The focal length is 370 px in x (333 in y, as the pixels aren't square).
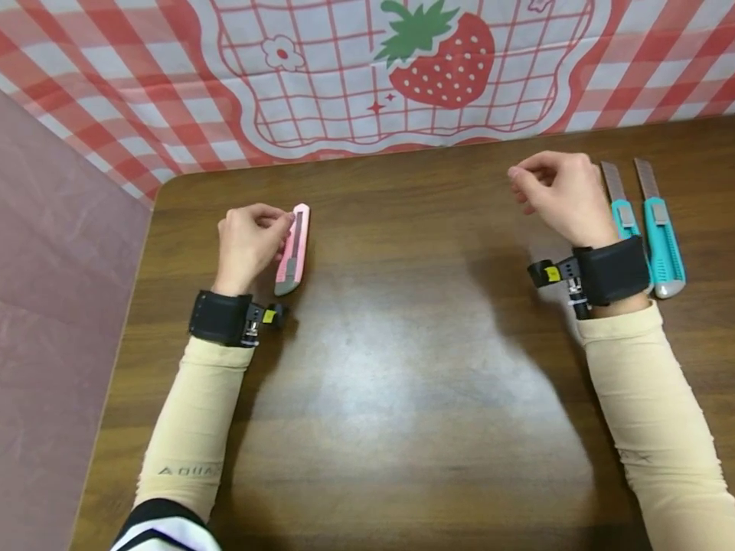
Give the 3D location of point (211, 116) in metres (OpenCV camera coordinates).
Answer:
(-0.215, -0.244, 0.522)

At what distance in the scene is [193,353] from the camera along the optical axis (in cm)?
38.4

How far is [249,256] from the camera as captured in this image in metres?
0.41

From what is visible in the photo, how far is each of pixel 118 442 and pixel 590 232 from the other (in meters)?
0.56

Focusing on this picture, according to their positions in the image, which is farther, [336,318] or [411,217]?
[411,217]

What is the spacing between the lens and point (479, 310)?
46.3cm

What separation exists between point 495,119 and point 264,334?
1.540 ft

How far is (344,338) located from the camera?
0.48 meters

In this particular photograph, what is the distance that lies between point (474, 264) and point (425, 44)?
0.30 m

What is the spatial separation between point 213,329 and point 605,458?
17.09 inches

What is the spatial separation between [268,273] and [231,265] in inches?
4.41

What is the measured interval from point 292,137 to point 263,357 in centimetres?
35.5

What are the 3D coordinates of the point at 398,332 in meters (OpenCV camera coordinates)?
(0.039, 0.080, 0.465)

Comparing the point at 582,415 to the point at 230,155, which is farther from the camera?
the point at 230,155

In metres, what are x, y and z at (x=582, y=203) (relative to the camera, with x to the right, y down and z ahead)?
(0.193, -0.071, 0.326)

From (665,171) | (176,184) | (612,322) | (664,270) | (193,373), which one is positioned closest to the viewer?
(612,322)

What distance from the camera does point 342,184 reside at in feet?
1.92

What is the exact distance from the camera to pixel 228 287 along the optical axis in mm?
390

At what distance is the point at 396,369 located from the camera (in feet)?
1.48

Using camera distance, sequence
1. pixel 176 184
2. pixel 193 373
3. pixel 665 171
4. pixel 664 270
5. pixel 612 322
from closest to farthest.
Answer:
pixel 612 322 < pixel 193 373 < pixel 664 270 < pixel 665 171 < pixel 176 184

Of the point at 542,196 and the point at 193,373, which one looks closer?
the point at 542,196

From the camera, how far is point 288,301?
50.7cm

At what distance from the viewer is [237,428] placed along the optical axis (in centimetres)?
44.3
